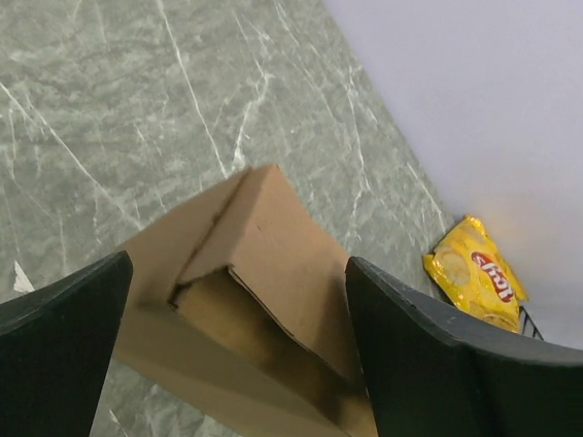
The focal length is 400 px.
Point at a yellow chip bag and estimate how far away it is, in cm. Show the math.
Pixel: (467, 265)
Endpoints: (445, 236), (518, 325)
Span in the image = sqrt((518 - 445)**2 + (325 - 236)**2) = 115 px
Real span ~ 15.6 cm
Distance = focal length * real span / span in the image = 400 * 15.6 / 115 = 54.3 cm
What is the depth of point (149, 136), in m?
0.359
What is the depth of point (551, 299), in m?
0.681
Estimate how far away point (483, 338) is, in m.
0.075
